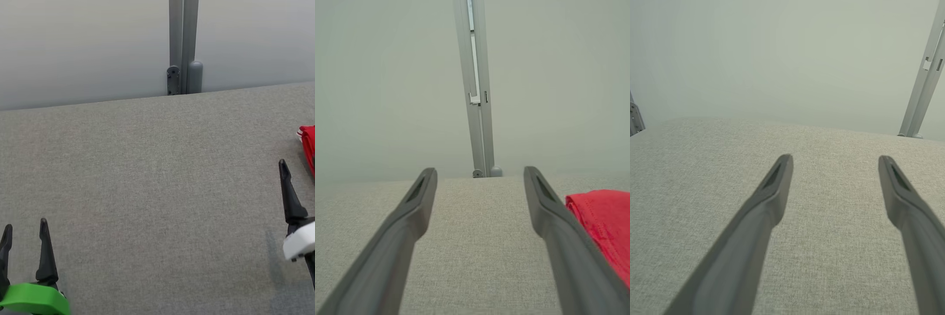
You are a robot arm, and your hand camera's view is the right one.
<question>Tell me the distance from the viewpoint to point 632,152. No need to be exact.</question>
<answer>37 cm.</answer>
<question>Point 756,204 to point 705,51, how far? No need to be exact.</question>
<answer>74 cm.</answer>
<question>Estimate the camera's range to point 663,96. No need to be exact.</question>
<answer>81 cm.</answer>
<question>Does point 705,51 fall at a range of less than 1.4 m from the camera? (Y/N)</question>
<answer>Y.</answer>
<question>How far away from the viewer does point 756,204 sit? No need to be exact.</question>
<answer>8 cm.</answer>
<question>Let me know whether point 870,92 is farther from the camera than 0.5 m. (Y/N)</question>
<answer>Y.</answer>
